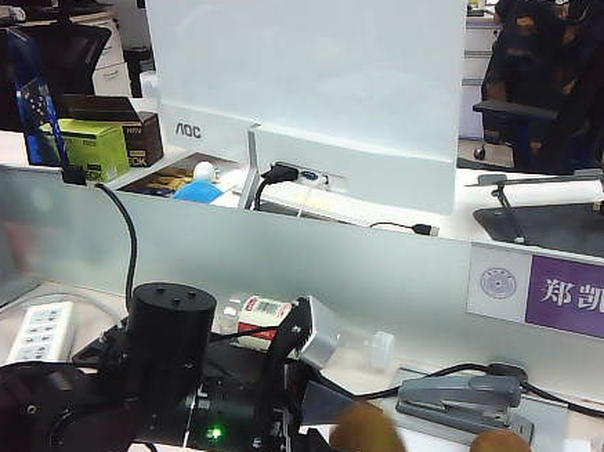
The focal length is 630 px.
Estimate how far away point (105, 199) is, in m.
0.828
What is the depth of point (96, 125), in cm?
109.4
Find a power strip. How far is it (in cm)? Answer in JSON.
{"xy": [46, 332], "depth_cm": 74.5}
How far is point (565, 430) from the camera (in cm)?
62.7
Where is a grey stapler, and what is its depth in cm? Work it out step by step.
Location: (476, 402)
Edges: (399, 390), (513, 408)
Size in pixels = √((513 - 399)² + (408 - 390)²) = 115 px
Real size ≈ 11.1 cm
Distance = focal length · real size / size in pixels = 630 · 11.1 / 115 = 60.8 cm
